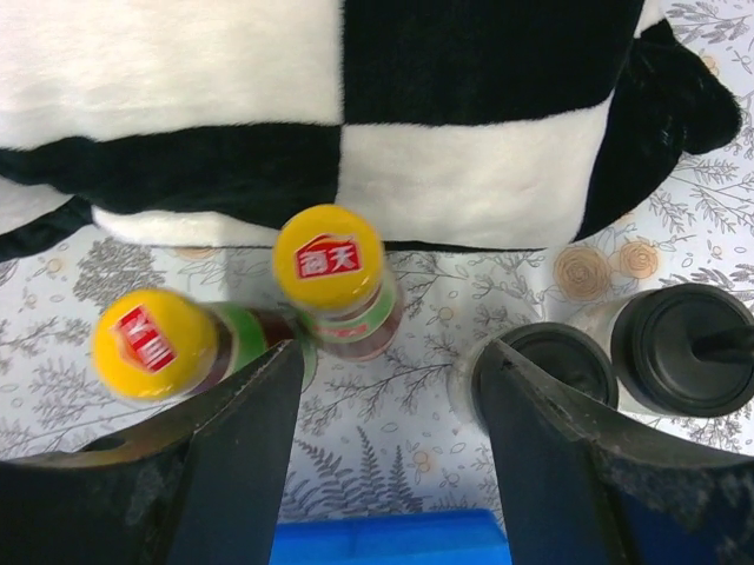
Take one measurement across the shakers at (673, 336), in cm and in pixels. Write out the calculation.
Real size ≈ 5.8 cm
Edge pixels: (664, 288), (689, 415)
Size in the image = √((689 − 664)² + (415 − 288)²) = 129 px
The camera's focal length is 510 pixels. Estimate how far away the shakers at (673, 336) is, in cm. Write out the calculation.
Distance = focal length × real size ÷ size in the image = 510 × 5.8 ÷ 129 = 22.9 cm
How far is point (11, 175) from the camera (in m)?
0.21
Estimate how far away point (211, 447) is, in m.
0.08
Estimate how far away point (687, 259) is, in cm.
34.7
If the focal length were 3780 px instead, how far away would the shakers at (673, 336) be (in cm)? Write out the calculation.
Distance = focal length × real size ÷ size in the image = 3780 × 5.8 ÷ 129 = 170.0 cm
